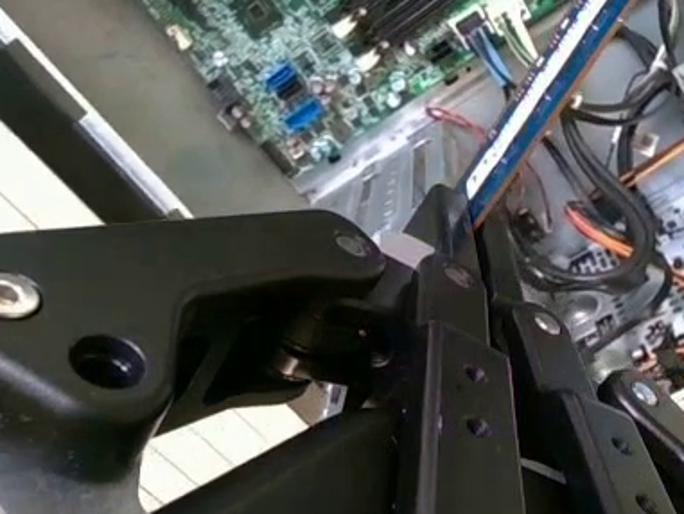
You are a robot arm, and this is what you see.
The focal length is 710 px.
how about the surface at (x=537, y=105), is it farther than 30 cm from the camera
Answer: No.
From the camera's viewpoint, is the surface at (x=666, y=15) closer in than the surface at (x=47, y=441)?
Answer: No.
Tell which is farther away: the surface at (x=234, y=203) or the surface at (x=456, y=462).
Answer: The surface at (x=234, y=203).
